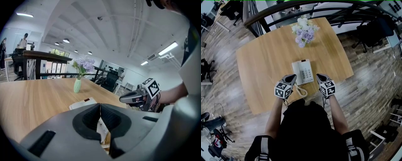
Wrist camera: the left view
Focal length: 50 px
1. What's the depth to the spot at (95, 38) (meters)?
3.315 meters
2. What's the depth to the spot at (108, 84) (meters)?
2.139 meters
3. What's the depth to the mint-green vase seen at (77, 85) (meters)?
0.366 meters
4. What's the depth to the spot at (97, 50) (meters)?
5.391 meters
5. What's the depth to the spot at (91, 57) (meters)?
5.648 meters
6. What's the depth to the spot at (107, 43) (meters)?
3.664 meters
